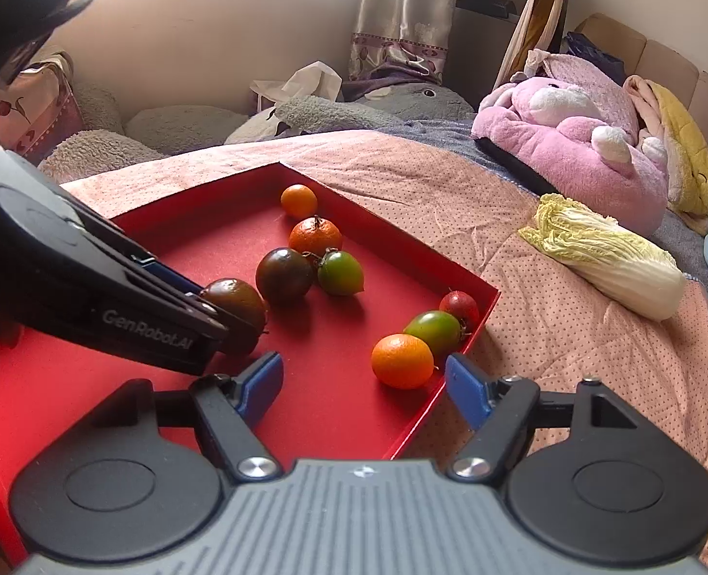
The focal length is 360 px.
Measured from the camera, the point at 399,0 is 44.2 inches away.
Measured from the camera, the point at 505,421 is 2.9 inches away.
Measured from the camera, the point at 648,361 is 9.9 inches away.
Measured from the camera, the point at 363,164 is 16.3 inches away.
